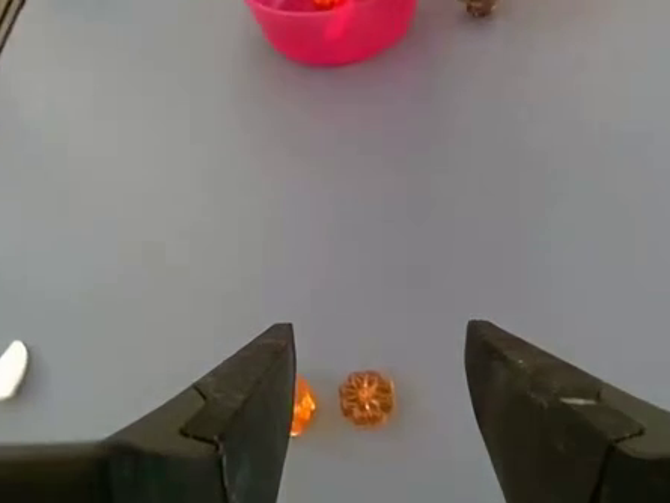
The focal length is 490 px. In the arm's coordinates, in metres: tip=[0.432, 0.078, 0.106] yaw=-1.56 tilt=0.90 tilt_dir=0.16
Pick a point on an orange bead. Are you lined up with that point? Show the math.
Orange bead: pixel (366, 392)
Going straight down, the gripper lands at: (401, 442)
Offset right in the image ≈ -0.012 m
Offset up in the image ≈ 0.018 m
Image right, in the arm's axes = (cos(yaw), sin(yaw)) = (cos(-1.56), sin(-1.56)) = (0.011, -1.000)
Image up, in the arm's axes = (-sin(yaw), cos(yaw)) = (1.000, 0.011)
Move = offset right * image right + offset up * image up = -0.012 * (0.011, -1.000) + 0.018 * (1.000, 0.011) = (0.018, 0.012) m
Goal = tip + move = (0.432, 0.078) + (0.018, 0.012) = (0.450, 0.090) m
Length of the move = sqrt(0.018^2 + 0.012^2) = 0.022 m
Lined up (within 0.02 m)? 0.022 >= 0.02, so no
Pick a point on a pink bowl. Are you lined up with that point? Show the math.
Pink bowl: pixel (336, 36)
Going straight down, the gripper lands at: (401, 442)
Offset right in the image ≈ -0.019 m
Offset up in the image ≈ 0.220 m
Image right, in the arm's axes = (cos(yaw), sin(yaw)) = (cos(-1.56), sin(-1.56)) = (0.011, -1.000)
Image up, in the arm's axes = (-sin(yaw), cos(yaw)) = (1.000, 0.011)
Move = offset right * image right + offset up * image up = -0.019 * (0.011, -1.000) + 0.220 * (1.000, 0.011) = (0.220, 0.021) m
Goal = tip + move = (0.432, 0.078) + (0.220, 0.021) = (0.652, 0.099) m
Length of the move = sqrt(0.220^2 + 0.021^2) = 0.221 m
Lined up (within 0.02 m)? 0.221 >= 0.02, so no
